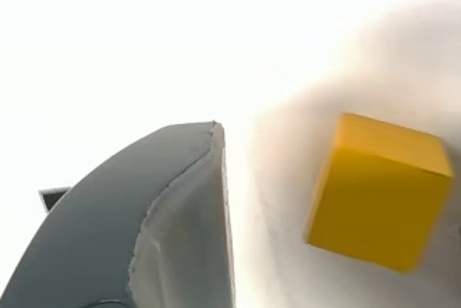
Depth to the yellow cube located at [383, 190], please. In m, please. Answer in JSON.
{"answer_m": 0.182}
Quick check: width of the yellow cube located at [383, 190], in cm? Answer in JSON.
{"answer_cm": 4.0}
